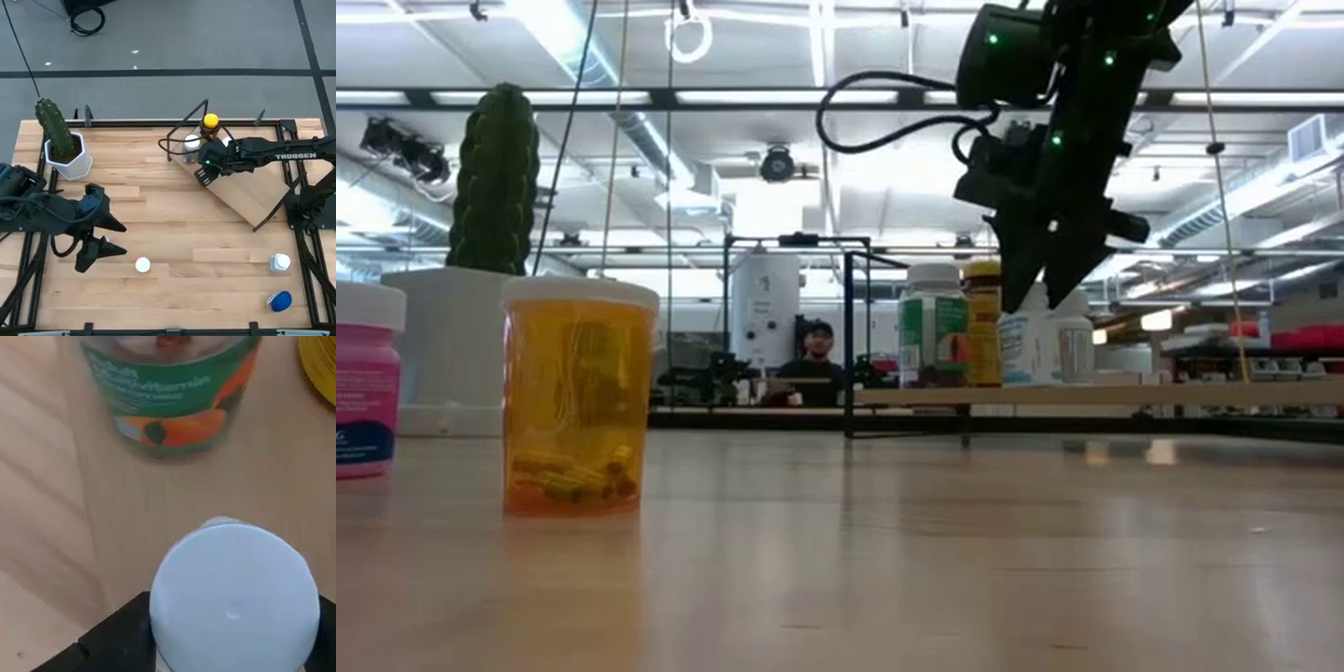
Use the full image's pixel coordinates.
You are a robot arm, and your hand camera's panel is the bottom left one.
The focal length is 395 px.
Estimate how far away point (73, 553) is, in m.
0.218
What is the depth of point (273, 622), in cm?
8.9
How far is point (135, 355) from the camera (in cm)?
9.9
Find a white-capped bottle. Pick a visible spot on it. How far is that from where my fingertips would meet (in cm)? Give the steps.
Where the fingertips would meet: at (231, 608), depth ≈ 10.9 cm
White-capped bottle: at (232, 610), depth ≈ 8.9 cm
Ahead = object depth − fingertip depth = 8.9 − 10.9 = -2.0 cm
Right of the fingertips ≈ -0.2 cm
Down from the fingertips ≈ -0.3 cm
Distance = √(ahead² + right² + down²) = √((-2.0)² + (-0.2)² + (-0.3)²) = 2.0 cm
